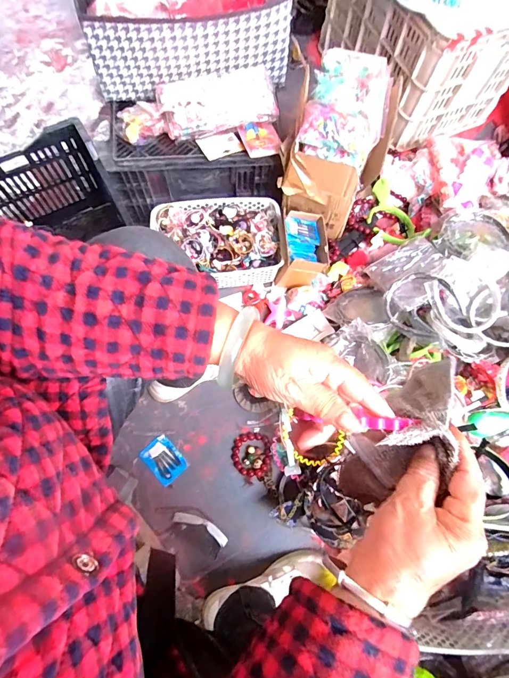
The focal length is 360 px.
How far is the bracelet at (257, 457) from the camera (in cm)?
74.3
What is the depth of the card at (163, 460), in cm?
74.5
